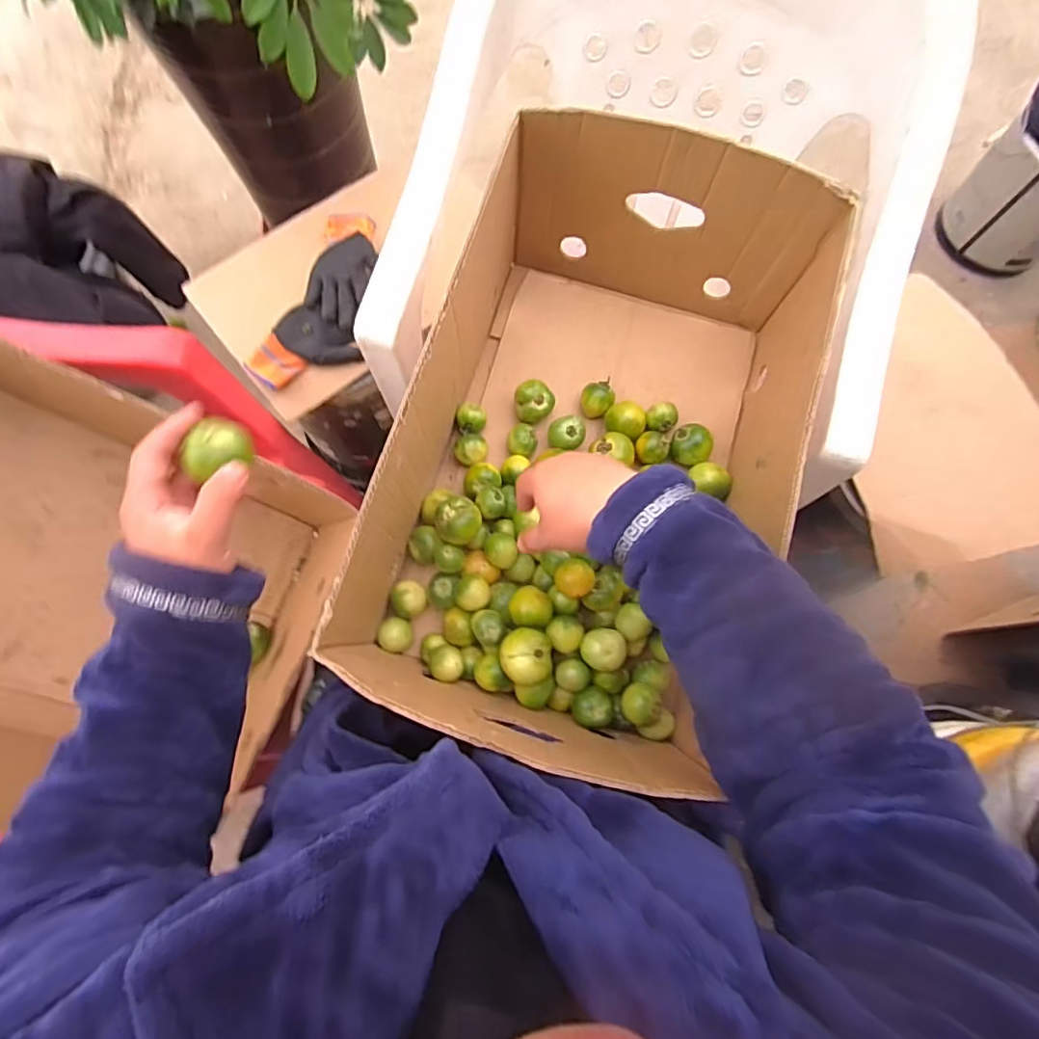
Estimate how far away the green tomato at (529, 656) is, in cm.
52.2
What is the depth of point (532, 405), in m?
0.611
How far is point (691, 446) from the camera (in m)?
0.597
